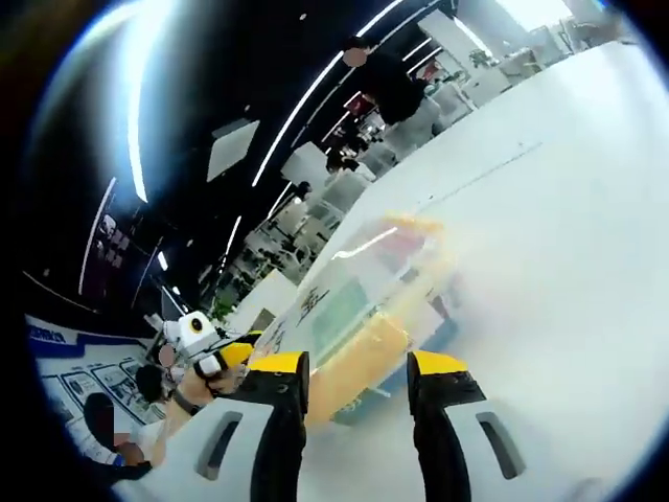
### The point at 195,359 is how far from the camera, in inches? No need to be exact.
Close to 10 in.

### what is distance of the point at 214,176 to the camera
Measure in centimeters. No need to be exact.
I'd say 290 cm.

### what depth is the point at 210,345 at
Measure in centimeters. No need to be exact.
27 cm from the camera.

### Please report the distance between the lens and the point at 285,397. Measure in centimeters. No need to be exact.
Estimated at 6 cm.

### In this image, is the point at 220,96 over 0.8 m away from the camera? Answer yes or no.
Yes

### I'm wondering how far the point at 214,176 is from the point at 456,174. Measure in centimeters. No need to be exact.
372 cm or so.

